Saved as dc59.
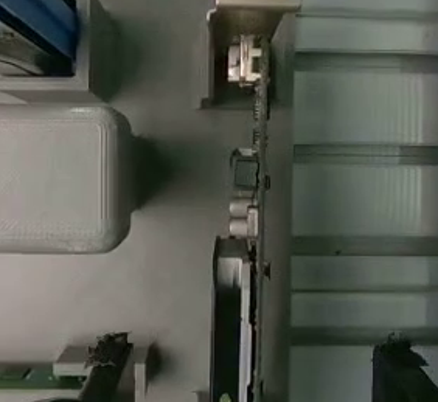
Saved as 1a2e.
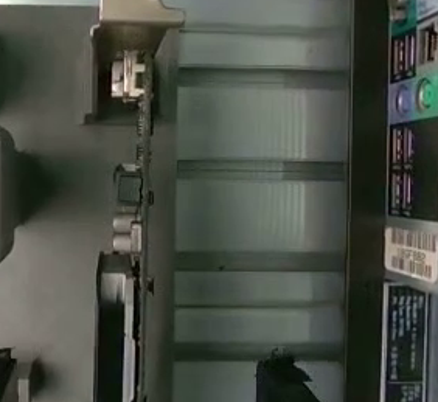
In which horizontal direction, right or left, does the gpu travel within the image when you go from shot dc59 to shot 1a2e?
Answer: Left
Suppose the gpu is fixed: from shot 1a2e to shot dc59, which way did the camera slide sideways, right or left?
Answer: Left
